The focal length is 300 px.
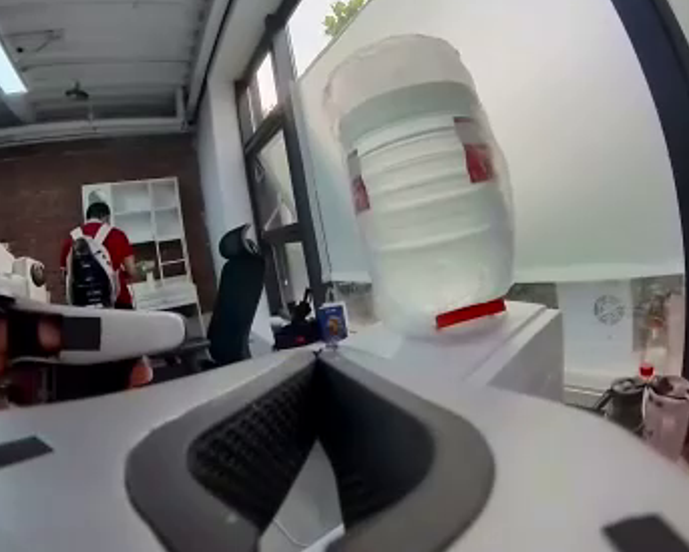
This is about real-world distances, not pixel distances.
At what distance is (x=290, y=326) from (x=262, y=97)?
180.7 cm

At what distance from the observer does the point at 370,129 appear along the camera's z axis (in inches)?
16.10

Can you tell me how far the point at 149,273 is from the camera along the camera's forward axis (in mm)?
2760

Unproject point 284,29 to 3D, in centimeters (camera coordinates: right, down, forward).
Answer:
(-38.5, -161.8, 155.4)

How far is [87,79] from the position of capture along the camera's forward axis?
1819 mm

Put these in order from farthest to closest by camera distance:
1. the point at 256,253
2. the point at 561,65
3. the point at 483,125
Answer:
the point at 256,253 → the point at 561,65 → the point at 483,125

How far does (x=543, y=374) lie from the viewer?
1.433 ft

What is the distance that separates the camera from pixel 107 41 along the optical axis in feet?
4.883

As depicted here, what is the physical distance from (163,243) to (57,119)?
182.8 centimetres

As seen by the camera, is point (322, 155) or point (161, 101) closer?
point (322, 155)

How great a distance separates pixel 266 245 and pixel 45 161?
2583mm

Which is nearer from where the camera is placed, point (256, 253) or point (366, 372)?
point (366, 372)

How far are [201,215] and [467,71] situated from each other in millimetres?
3216

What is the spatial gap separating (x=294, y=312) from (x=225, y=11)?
7.002ft

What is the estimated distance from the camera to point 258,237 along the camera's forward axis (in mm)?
2513

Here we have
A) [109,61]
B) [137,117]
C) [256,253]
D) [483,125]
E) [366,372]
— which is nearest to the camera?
[366,372]

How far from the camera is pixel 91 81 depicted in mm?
1873

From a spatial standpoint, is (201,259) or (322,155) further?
(201,259)

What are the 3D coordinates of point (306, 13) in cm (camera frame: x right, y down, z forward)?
(-20.9, -156.0, 137.4)

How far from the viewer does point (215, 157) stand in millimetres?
2312

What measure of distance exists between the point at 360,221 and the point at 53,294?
3517 millimetres

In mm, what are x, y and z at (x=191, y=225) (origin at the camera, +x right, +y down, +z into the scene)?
(-1650, -494, 3015)

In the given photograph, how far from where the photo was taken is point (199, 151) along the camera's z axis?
9.323 ft
